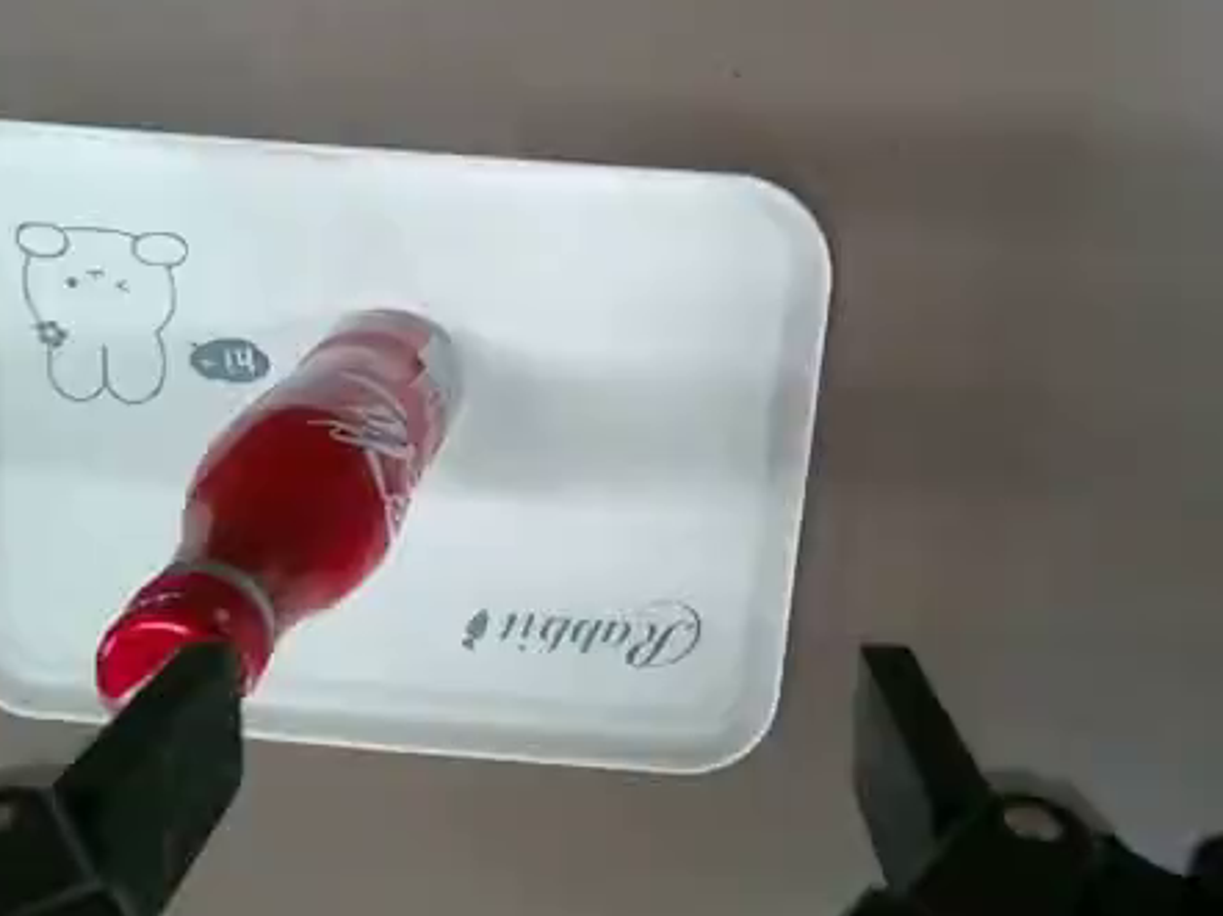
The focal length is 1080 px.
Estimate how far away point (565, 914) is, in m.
0.427
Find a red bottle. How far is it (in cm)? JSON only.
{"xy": [302, 485], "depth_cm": 24.6}
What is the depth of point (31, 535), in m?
0.393
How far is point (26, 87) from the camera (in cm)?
35.6
